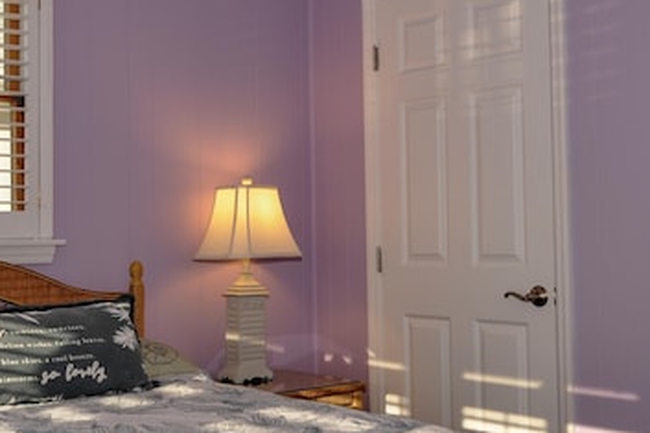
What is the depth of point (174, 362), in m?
3.375
